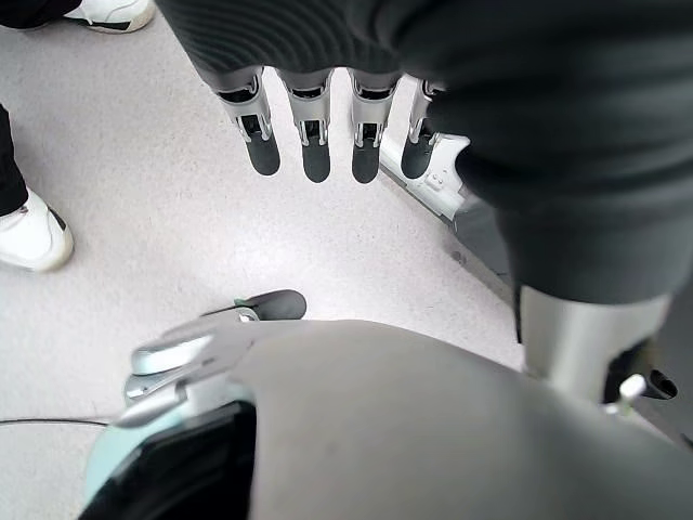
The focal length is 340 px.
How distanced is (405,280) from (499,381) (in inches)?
22.14

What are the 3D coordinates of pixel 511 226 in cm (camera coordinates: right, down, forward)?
(3.2, -1.1, 6.9)

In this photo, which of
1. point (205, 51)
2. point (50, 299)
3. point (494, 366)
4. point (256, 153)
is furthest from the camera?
point (50, 299)

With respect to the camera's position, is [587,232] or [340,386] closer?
[587,232]

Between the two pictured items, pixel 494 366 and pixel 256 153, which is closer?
pixel 494 366

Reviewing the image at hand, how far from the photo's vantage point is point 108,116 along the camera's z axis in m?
0.59

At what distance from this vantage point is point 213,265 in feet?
1.94

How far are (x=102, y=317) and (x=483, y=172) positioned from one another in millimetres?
659

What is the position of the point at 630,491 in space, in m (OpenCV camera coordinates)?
(0.065, 0.050, 0.079)

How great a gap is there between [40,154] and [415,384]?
752 mm

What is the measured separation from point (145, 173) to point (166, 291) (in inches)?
8.26

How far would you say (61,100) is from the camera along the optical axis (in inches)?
22.81

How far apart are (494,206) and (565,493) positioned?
0.201ft

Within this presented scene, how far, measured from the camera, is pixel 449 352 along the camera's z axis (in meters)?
0.11

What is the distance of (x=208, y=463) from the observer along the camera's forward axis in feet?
0.28

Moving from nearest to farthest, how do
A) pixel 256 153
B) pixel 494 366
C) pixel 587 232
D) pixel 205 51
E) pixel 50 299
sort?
pixel 587 232 < pixel 205 51 < pixel 494 366 < pixel 256 153 < pixel 50 299

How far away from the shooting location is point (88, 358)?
0.54 m

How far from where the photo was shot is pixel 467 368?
9.9 cm

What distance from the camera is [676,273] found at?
0.06m

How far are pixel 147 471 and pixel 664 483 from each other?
0.411 ft

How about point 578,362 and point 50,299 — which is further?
point 50,299

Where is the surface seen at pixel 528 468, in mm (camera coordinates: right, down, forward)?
(38, 41, 74)

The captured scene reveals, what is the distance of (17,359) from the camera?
20.70 inches
